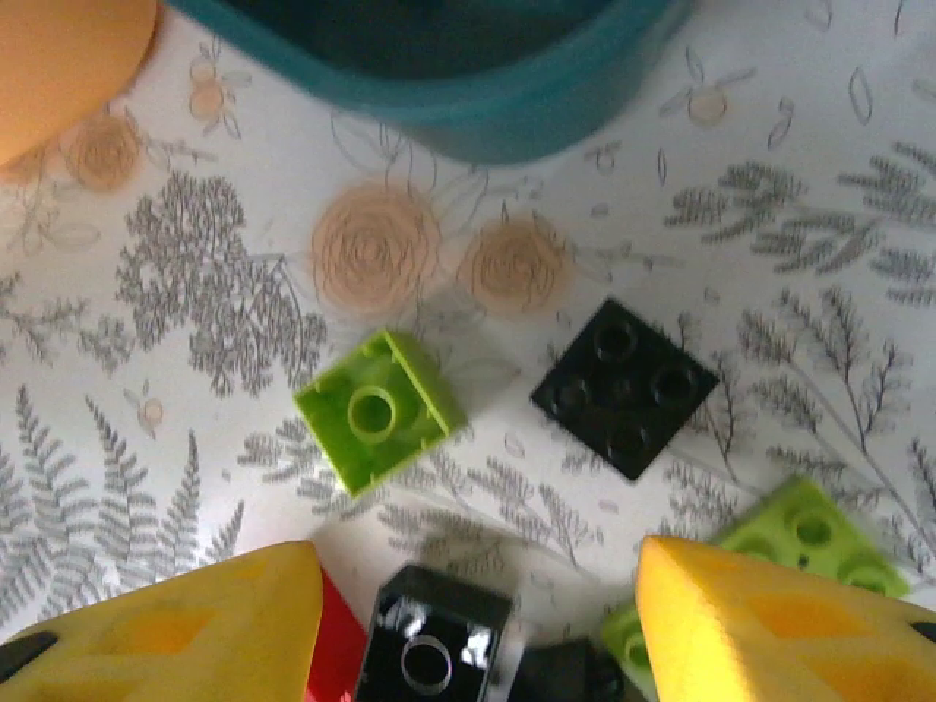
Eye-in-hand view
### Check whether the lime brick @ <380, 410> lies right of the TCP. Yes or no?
No

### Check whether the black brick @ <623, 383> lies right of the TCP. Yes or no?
Yes

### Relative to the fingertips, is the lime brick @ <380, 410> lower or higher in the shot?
In the shot, the lime brick @ <380, 410> appears higher than the fingertips.

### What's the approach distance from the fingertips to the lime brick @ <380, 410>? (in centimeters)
5.8 cm more.

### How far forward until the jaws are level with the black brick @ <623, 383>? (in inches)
Still 1.7 in.

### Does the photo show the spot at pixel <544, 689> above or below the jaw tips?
The spot at pixel <544, 689> appears below the jaw tips in the photo.

